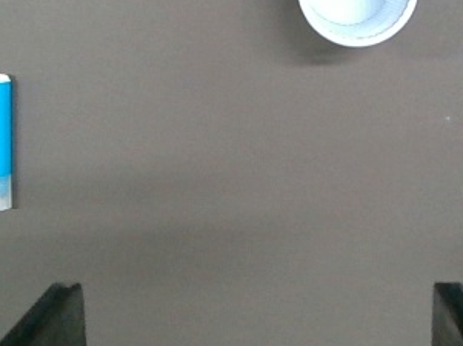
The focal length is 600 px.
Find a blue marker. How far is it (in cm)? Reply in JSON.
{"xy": [2, 83], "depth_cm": 55.1}
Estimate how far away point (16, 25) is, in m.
0.550
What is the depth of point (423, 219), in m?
0.579
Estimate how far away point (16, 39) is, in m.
0.553
